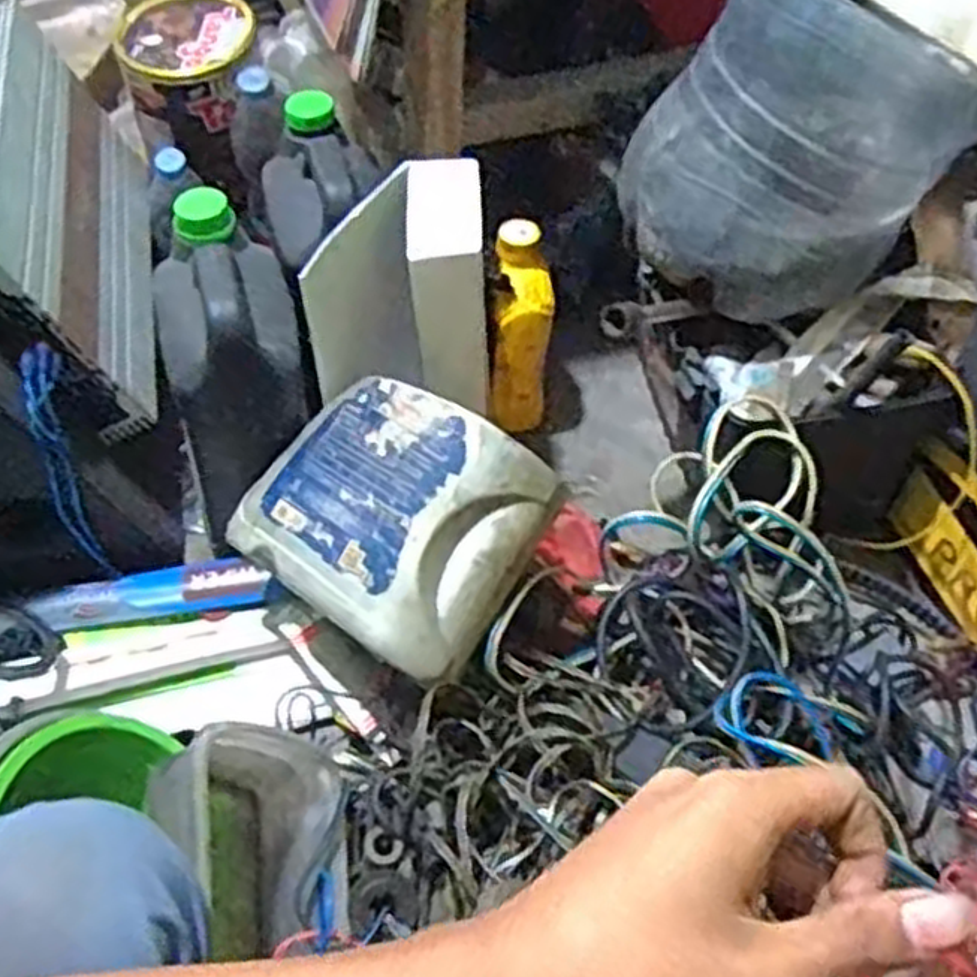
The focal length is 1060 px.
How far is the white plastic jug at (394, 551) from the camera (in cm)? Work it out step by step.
Opposite edges: (280, 455), (502, 609)
True size ≈ 22.1 cm
Size in pixels = √((502 - 280)² + (609 - 455)²) = 270 px
Distance = focal length · true size / size in pixels = 1060 · 22.1 / 270 = 86.8 cm
